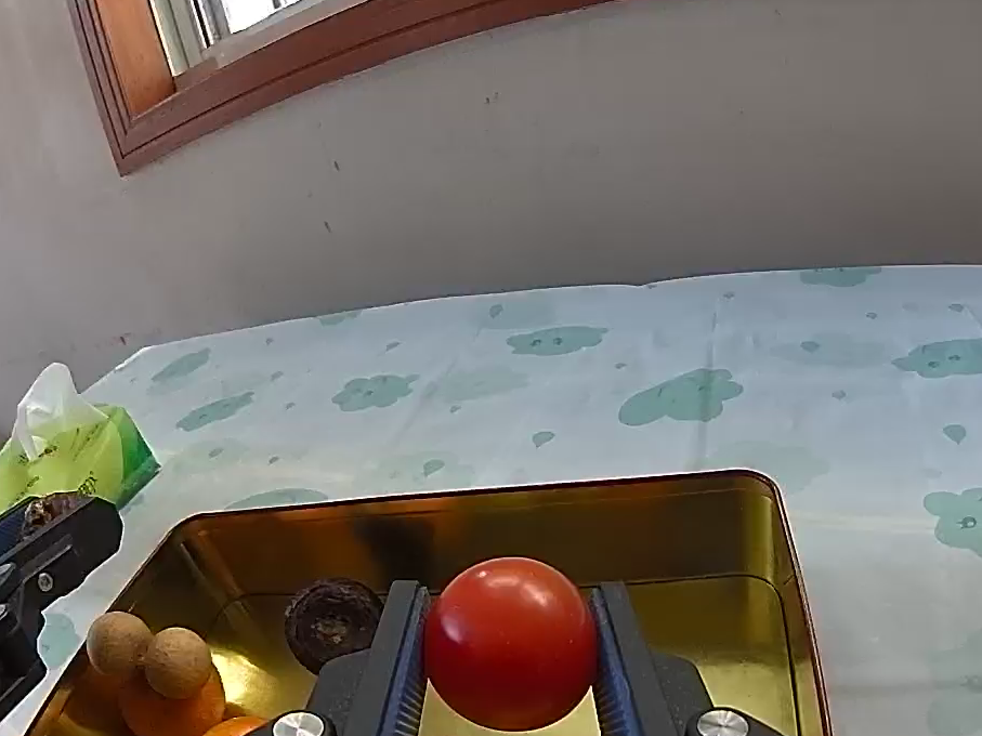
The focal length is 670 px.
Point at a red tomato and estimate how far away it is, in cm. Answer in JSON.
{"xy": [507, 631], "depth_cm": 10.2}
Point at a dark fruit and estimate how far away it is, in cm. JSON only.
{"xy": [332, 616], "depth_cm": 22.7}
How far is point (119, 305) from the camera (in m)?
0.931
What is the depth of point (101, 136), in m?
0.756
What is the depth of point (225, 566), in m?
0.271
